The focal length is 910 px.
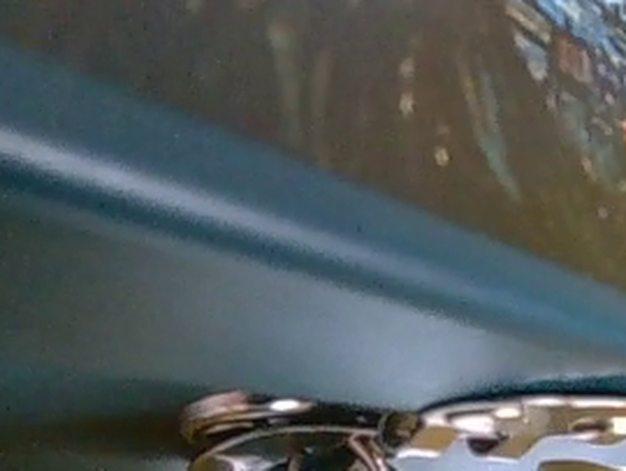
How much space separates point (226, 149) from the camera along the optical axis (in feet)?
0.122

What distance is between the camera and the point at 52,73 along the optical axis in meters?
0.033

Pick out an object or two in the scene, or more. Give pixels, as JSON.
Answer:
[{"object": "flat silver key", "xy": [548, 425]}]

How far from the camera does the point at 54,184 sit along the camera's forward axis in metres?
0.034

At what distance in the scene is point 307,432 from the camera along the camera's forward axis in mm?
71

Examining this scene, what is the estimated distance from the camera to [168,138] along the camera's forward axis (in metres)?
0.036

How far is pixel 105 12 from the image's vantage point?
0.035 m
